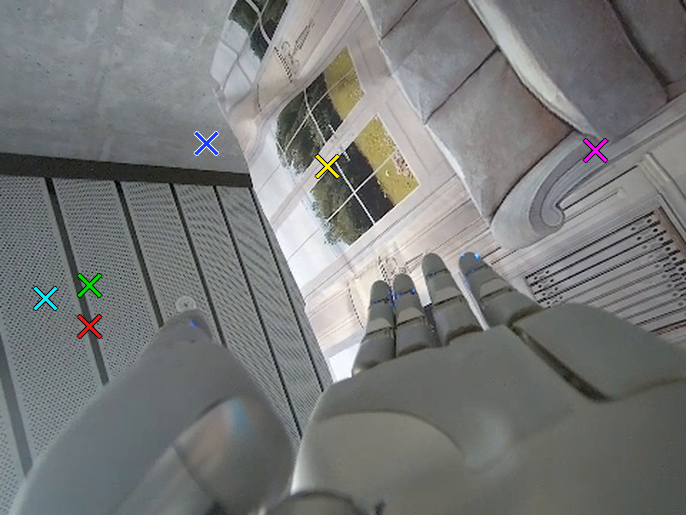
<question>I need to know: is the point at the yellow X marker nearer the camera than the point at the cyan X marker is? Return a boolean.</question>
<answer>True</answer>
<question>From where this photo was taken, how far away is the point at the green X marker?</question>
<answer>1.183 metres</answer>
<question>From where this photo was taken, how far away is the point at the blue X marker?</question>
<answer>1.503 metres</answer>
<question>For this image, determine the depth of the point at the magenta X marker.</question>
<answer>0.431 metres</answer>
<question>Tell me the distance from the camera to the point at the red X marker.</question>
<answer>1.137 metres</answer>
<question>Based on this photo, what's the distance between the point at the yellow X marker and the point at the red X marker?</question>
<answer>1.006 metres</answer>
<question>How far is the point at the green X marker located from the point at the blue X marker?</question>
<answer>0.703 metres</answer>
